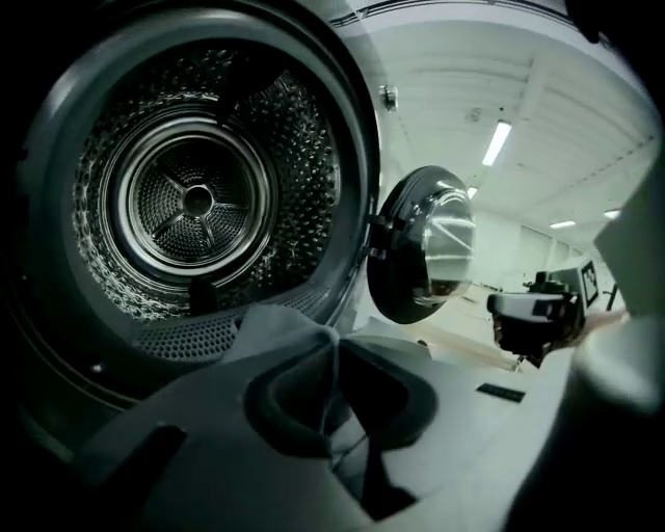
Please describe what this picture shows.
A wide-angle view shows a gripper in front of a front-loading laundry machine with an empty metal drum, in a pale room with ceiling lights.
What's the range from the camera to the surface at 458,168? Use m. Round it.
Approximately 2.73 meters.
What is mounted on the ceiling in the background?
Light fixtures
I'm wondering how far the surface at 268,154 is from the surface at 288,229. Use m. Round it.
Around 0.28 meters.
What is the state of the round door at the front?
The round door is open.
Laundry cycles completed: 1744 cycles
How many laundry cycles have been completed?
1744 cycles
